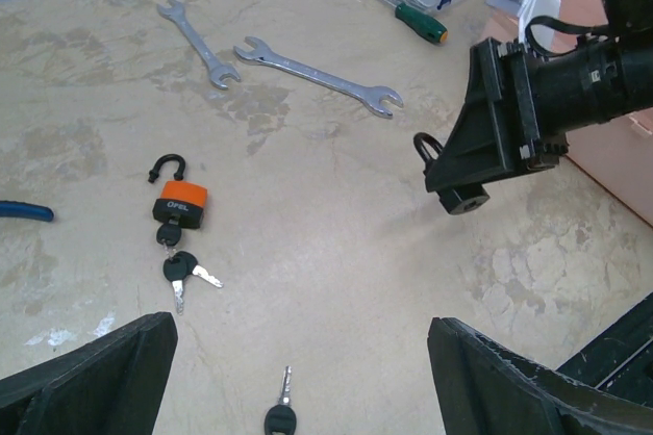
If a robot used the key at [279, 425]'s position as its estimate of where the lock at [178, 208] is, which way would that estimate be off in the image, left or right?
right
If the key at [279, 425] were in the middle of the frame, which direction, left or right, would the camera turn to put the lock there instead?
left
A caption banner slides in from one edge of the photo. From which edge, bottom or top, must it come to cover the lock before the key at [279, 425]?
top
